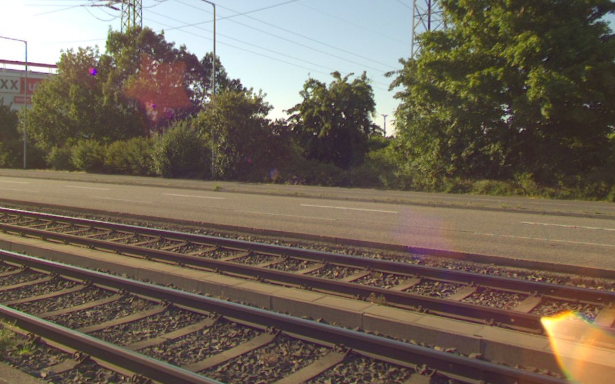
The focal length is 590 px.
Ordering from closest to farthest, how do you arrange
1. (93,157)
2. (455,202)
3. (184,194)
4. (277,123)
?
1. (455,202)
2. (184,194)
3. (277,123)
4. (93,157)

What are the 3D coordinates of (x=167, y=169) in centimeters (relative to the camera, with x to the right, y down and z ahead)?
(-711, -110, 2943)

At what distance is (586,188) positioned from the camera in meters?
19.9

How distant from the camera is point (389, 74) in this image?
2338 centimetres

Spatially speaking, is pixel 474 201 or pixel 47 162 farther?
pixel 47 162

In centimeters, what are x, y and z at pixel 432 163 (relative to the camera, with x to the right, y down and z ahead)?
(452, -105, 2296)

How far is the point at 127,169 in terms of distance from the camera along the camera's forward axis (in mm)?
31528

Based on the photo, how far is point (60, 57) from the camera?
146 ft

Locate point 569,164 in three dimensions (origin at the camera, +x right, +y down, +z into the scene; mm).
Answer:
(8278, -933, 20696)

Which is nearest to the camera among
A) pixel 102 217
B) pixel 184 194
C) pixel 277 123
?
pixel 102 217

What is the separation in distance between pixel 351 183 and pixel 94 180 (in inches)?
542

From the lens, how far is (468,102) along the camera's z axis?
20503 millimetres

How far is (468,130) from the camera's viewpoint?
22.1 metres

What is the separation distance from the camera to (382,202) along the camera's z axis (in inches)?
785

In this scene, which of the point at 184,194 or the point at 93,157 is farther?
the point at 93,157

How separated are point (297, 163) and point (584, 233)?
49.5ft

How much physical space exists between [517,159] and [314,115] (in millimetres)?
14743

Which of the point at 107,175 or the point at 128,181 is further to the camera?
the point at 107,175

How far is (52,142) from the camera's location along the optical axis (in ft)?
143

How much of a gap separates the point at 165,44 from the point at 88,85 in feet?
22.1

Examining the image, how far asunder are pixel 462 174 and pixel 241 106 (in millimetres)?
10177

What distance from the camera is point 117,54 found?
4252cm

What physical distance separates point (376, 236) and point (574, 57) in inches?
466
